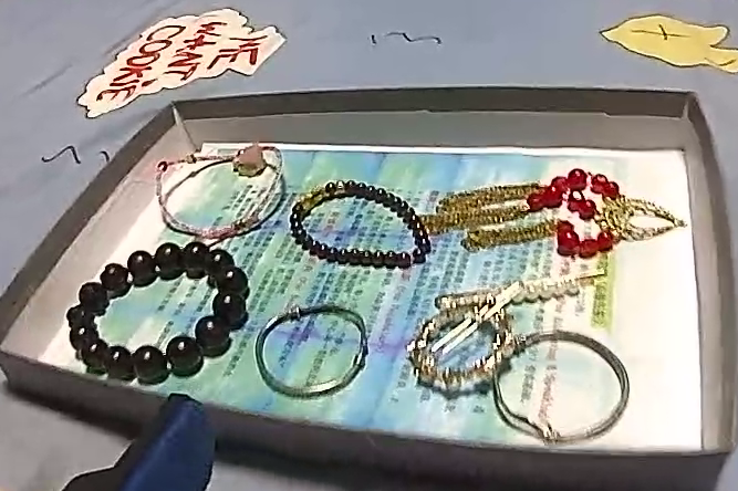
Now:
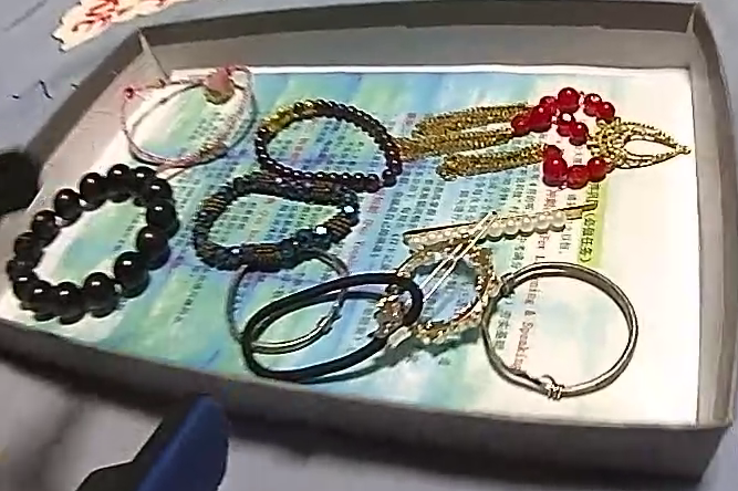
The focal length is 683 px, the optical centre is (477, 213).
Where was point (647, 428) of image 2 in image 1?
[663, 454]
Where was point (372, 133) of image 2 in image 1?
[399, 213]
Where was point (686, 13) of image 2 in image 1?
[682, 101]
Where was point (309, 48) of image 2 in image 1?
[334, 127]
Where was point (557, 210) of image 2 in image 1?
[571, 278]
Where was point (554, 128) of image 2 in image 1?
[565, 205]
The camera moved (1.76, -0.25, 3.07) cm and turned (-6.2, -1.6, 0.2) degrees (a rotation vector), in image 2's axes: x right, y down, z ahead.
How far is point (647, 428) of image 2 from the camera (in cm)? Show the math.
In image 1: (663, 454)
Lens distortion: too large to triangulate
Depth by eye ≈ 14.7 cm
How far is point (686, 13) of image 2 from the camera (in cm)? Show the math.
In image 1: (682, 101)
Lens distortion: too large to triangulate
Depth by eye ≈ 27.1 cm
